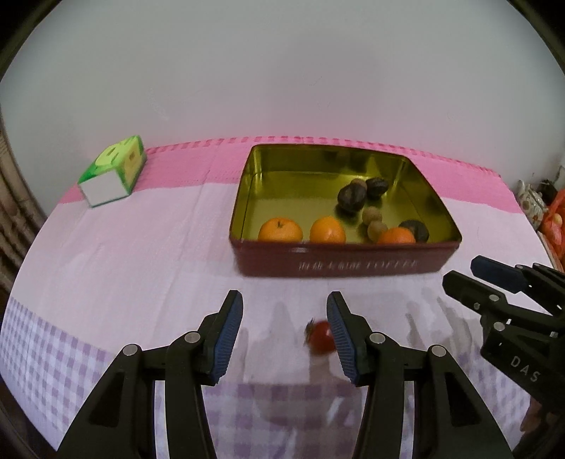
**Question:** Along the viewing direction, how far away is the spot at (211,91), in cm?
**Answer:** Depth: 32.4cm.

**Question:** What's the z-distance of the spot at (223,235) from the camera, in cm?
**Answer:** 23.5cm.

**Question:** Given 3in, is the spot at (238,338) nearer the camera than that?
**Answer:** No

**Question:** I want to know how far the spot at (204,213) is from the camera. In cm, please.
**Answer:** Around 25.8cm.

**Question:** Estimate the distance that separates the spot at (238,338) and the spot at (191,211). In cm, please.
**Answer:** Roughly 17.4cm.

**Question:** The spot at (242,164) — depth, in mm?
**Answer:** Maybe 332mm.

